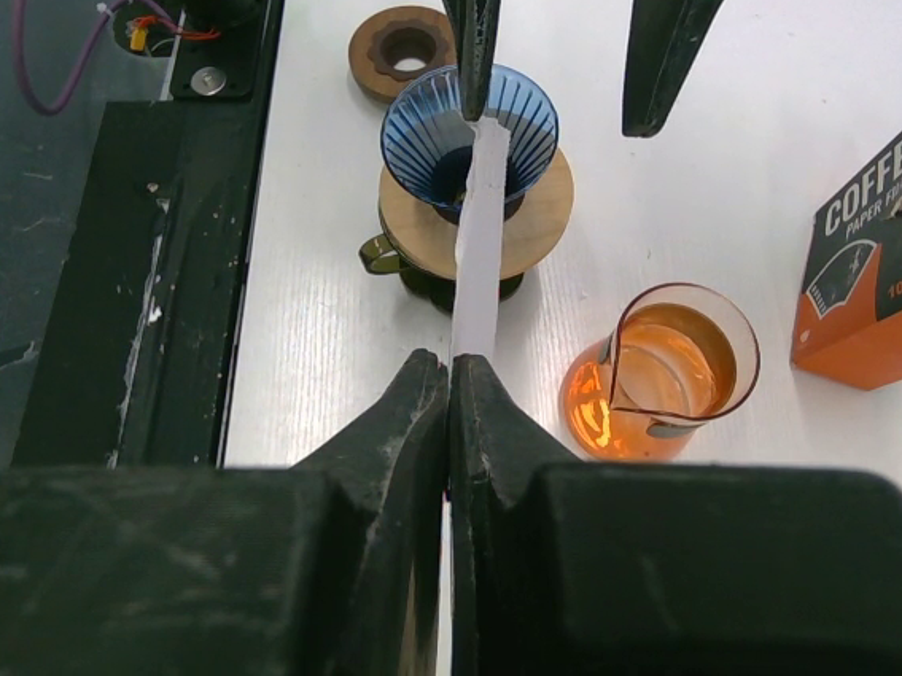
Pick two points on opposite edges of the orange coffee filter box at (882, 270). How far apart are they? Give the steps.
Physical size ≈ 15.3 cm
Edge pixels: (882, 151), (882, 385)
Size in pixels = 385 - 151 = 234 px
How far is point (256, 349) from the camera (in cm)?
44.3
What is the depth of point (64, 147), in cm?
50.7
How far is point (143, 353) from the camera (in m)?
0.44
